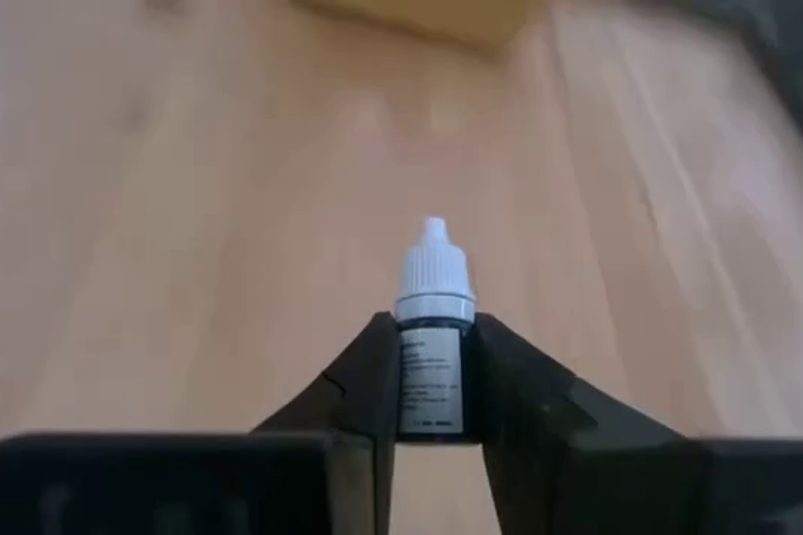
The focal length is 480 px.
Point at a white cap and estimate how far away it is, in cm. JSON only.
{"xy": [434, 289], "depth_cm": 9.8}
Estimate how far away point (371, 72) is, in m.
0.29
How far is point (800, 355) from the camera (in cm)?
26.3
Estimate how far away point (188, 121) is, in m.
0.23
